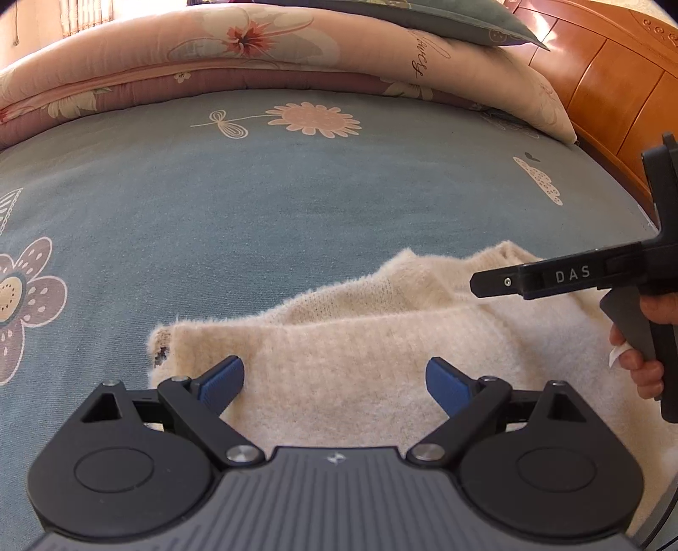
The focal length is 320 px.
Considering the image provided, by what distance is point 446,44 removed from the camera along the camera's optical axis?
0.50 metres

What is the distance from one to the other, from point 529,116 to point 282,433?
2.840ft

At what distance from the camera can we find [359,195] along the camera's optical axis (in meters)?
0.32

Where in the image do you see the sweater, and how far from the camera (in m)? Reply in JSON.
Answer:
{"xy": [382, 339], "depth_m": 0.187}

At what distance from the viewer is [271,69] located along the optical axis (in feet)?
1.60

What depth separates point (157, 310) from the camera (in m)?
0.20

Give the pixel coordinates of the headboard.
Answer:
[615, 85]

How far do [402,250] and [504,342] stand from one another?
0.12 m

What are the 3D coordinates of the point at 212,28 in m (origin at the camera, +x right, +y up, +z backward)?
(-0.213, 0.445, -0.376)

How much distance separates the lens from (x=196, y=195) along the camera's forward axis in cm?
28.3

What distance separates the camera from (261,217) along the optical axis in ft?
0.90

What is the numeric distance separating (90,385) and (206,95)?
1.778ft

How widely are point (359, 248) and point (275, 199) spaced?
96 mm

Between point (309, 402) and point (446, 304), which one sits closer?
point (309, 402)

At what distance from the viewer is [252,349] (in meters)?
0.16

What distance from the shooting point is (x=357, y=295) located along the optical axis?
0.22 metres

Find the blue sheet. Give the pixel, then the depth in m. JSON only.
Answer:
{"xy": [297, 204], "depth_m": 0.292}

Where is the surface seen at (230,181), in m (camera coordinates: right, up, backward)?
(-0.109, 0.109, -0.303)

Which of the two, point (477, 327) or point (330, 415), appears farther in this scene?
point (477, 327)

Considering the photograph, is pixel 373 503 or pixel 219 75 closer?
pixel 373 503
